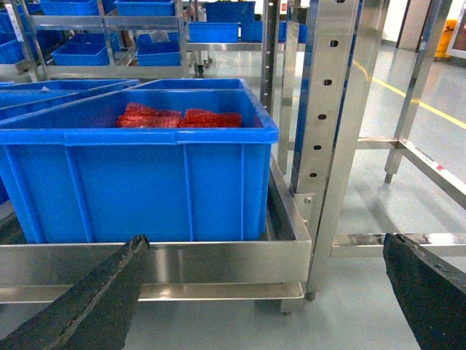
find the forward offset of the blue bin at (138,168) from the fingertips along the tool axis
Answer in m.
Estimated 0.226 metres.
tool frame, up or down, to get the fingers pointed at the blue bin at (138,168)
Go down.
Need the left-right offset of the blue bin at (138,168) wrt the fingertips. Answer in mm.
About 129 millimetres to the left, I think.
